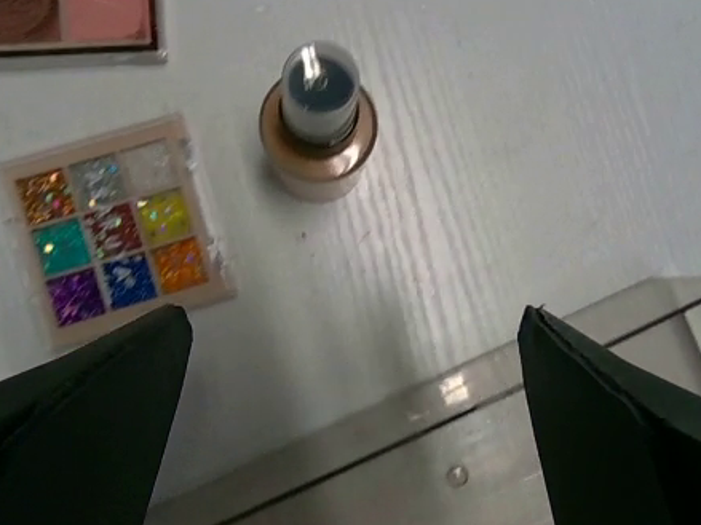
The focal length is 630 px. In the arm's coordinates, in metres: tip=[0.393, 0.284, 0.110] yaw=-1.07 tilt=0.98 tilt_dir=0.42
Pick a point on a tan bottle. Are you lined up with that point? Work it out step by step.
Tan bottle: at (320, 125)
Going straight down, the gripper lands at: (333, 316)
Offset right in the image: about -0.008 m
Offset up in the image: about 0.050 m
Image right, in the arm's axes = (cos(yaw), sin(yaw)) = (cos(-1.07), sin(-1.07)) = (0.480, -0.877)
Image up, in the arm's axes = (-sin(yaw), cos(yaw)) = (0.877, 0.480)
Move = offset right * image right + offset up * image up = -0.008 * (0.480, -0.877) + 0.050 * (0.877, 0.480) = (0.040, 0.031) m
Goal = tip + move = (0.393, 0.284) + (0.040, 0.031) = (0.433, 0.315) m
Distance to move = sqrt(0.040^2 + 0.031^2) = 0.051 m
Lined up (within 0.02 m)? 0.051 >= 0.02, so no
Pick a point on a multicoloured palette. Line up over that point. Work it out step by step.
Multicoloured palette: at (117, 243)
Going straight down, the gripper lands at: (333, 316)
Offset right in the image: about -0.079 m
Offset up in the image: about 0.026 m
Image right, in the arm's axes = (cos(yaw), sin(yaw)) = (cos(-1.07), sin(-1.07)) = (0.480, -0.877)
Image up, in the arm's axes = (-sin(yaw), cos(yaw)) = (0.877, 0.480)
Move = offset right * image right + offset up * image up = -0.079 * (0.480, -0.877) + 0.026 * (0.877, 0.480) = (-0.015, 0.082) m
Goal = tip + move = (0.393, 0.284) + (-0.015, 0.082) = (0.378, 0.366) m
Distance to move = sqrt((-0.015)^2 + 0.082^2) = 0.083 m
Lined up before the move (within 0.02 m)? 0.083 >= 0.02, so no
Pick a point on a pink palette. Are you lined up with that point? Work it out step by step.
Pink palette: at (50, 0)
Going straight down, the gripper lands at: (333, 316)
Offset right in the image: about -0.106 m
Offset up in the image: about 0.115 m
Image right, in the arm's axes = (cos(yaw), sin(yaw)) = (cos(-1.07), sin(-1.07)) = (0.480, -0.877)
Image up, in the arm's axes = (-sin(yaw), cos(yaw)) = (0.877, 0.480)
Move = offset right * image right + offset up * image up = -0.106 * (0.480, -0.877) + 0.115 * (0.877, 0.480) = (0.050, 0.148) m
Goal = tip + move = (0.393, 0.284) + (0.050, 0.148) = (0.443, 0.432) m
Distance to move = sqrt(0.050^2 + 0.148^2) = 0.156 m
Lined up (within 0.02 m)? 0.156 >= 0.02, so no
